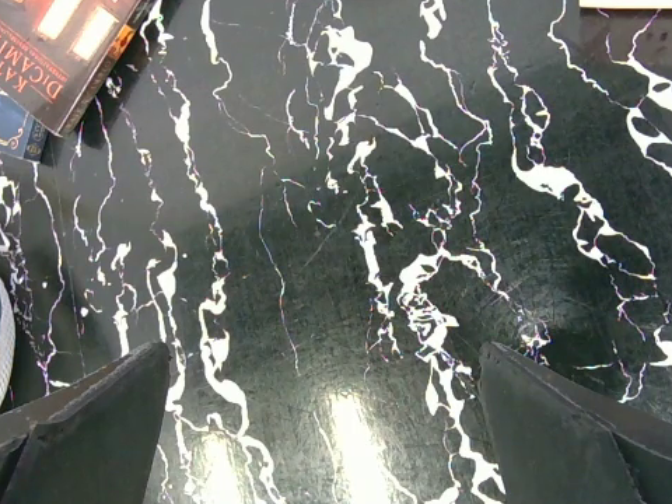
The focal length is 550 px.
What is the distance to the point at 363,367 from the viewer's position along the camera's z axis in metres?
0.305

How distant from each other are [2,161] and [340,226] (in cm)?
31.8

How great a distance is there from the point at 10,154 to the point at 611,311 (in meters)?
0.432

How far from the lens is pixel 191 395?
350mm

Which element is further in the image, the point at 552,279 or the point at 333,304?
the point at 333,304

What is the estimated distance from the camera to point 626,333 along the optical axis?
25.5 cm

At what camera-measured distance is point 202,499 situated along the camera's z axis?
33.7 centimetres

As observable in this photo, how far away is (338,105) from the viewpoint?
13.10 inches

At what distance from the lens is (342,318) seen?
0.314m

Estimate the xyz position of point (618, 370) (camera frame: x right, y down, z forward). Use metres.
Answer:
(0.132, 0.055, 0.255)

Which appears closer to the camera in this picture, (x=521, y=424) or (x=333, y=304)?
(x=521, y=424)

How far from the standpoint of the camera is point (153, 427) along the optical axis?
0.440 ft

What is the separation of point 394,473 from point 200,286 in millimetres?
168

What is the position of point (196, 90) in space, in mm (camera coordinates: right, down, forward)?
(-95, -110, 379)

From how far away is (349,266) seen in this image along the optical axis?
12.45 inches

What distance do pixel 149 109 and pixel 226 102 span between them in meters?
0.067

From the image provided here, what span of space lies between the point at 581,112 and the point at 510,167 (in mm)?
42

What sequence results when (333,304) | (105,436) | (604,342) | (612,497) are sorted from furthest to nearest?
(333,304), (604,342), (105,436), (612,497)

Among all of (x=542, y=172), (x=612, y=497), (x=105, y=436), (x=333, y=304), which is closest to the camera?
(x=612, y=497)

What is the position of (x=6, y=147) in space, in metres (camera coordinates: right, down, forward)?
(-0.259, -0.082, 0.428)

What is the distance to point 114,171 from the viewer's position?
1.317 ft

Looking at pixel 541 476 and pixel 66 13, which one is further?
pixel 66 13

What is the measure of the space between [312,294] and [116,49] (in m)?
0.237
